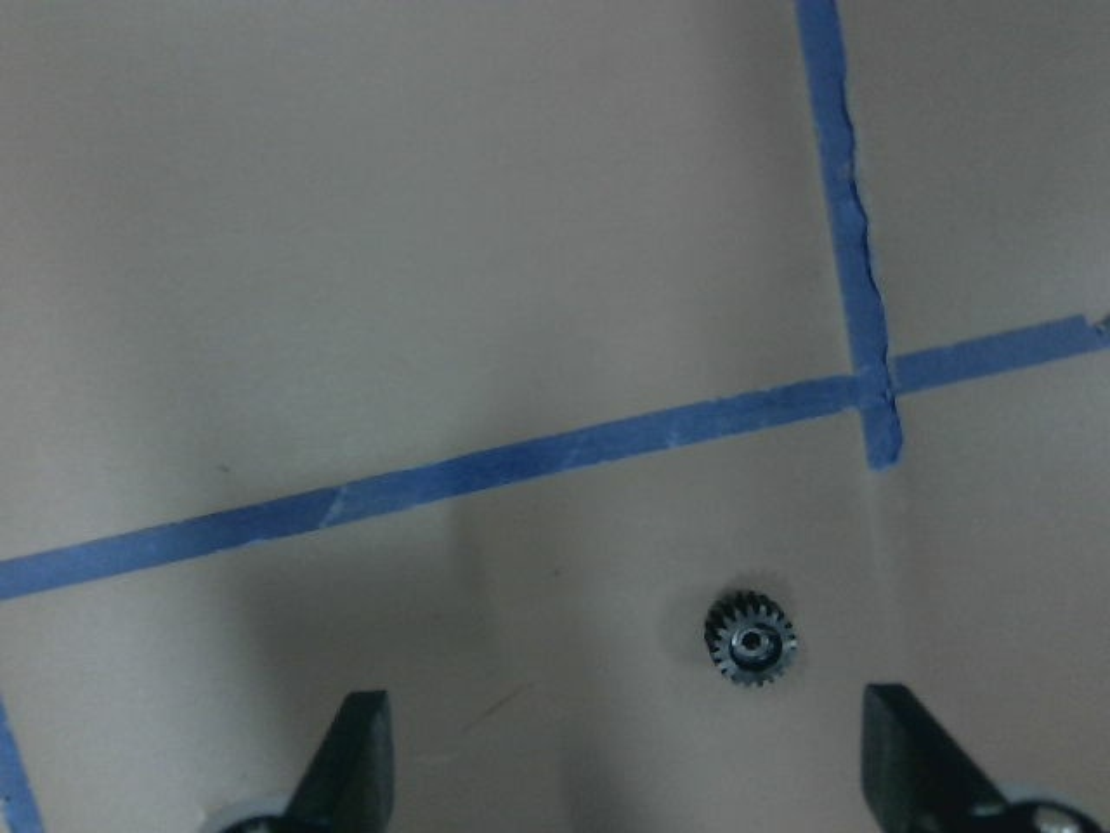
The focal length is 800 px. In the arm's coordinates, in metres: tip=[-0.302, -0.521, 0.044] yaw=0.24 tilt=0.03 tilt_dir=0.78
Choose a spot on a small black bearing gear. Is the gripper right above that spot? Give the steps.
Small black bearing gear: pixel (748, 637)
Going straight down, the gripper lands at: (604, 623)
Offset right in the image ≈ 0.036 m
Offset up in the image ≈ -0.004 m
Image right, in the arm's axes = (cos(yaw), sin(yaw)) = (cos(0.24), sin(0.24)) = (0.971, 0.238)
Image up, in the arm's axes = (-sin(yaw), cos(yaw)) = (-0.238, 0.971)
Move = offset right × image right + offset up × image up = 0.036 × (0.971, 0.238) + (-0.004) × (-0.238, 0.971) = (0.036, 0.005) m
Goal = tip + move = (-0.302, -0.521) + (0.036, 0.005) = (-0.266, -0.516) m
Distance to move = √(0.036² + 0.005²) = 0.036 m
Lined up (within 0.02 m)? 0.036 ≥ 0.02, so no
